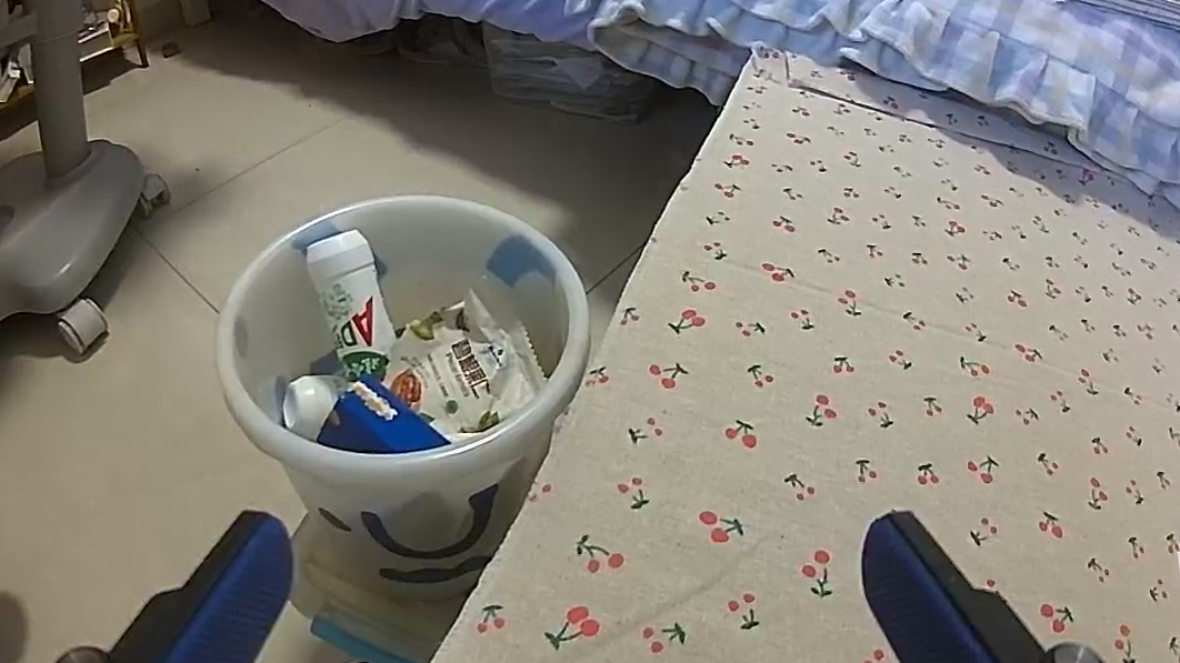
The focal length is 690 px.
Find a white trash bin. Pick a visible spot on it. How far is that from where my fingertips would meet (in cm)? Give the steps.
Where the fingertips would meet: at (574, 506), depth ≈ 13.1 cm
White trash bin: at (402, 529), depth ≈ 31.7 cm
Forward = object depth - fingertip depth = 31.7 - 13.1 = 18.6 cm
Right of the fingertips ≈ -8.4 cm
Down from the fingertips ≈ 6.3 cm
Straight-line distance = sqrt(forward^2 + right^2 + down^2) = sqrt(18.6^2 + (-8.4)^2 + 6.3^2) = 21.4 cm
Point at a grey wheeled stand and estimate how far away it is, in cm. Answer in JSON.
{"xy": [26, 242], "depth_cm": 66.0}
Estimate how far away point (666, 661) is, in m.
0.20
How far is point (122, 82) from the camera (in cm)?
125.5
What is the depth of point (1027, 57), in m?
0.42
